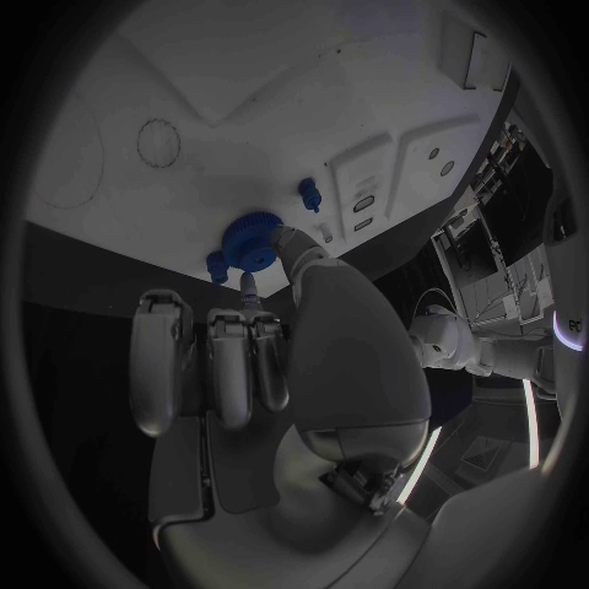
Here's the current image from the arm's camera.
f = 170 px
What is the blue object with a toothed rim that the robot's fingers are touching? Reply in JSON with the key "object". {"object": "gear"}
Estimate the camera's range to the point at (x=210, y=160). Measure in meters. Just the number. 0.08
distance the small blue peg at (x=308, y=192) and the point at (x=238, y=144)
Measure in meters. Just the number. 0.06
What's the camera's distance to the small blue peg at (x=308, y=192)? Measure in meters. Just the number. 0.11
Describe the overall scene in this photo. A robot hand with grey segmented fingers reaches toward a pale work surface and holds a blue part near its edge. Other small blue parts are close by, and the surface has recessed areas and slots. The wide, round view is dark at the edges, with equipment and bright light strips visible in the background on the right.
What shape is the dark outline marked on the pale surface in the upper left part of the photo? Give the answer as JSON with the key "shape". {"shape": "circle"}
